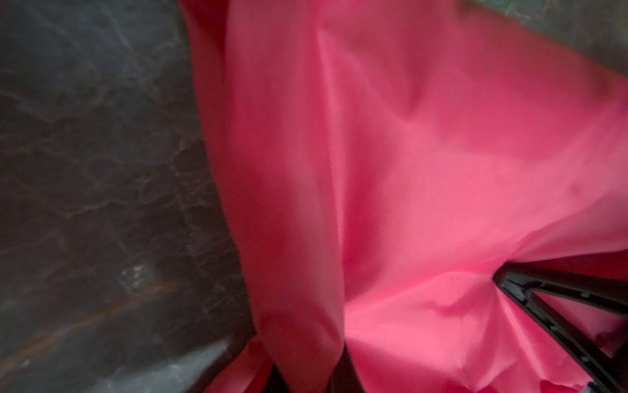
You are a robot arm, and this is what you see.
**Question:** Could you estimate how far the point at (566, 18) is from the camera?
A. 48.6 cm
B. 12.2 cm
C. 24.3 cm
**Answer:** B.

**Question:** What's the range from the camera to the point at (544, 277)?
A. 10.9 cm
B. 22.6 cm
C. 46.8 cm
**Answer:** A.

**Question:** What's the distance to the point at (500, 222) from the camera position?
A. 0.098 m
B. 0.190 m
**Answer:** A.

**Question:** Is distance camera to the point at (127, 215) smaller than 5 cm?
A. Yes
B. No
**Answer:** B.

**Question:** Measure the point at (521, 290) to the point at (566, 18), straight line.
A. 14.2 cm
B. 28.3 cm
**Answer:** A.

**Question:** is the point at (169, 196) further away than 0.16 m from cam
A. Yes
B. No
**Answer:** B.

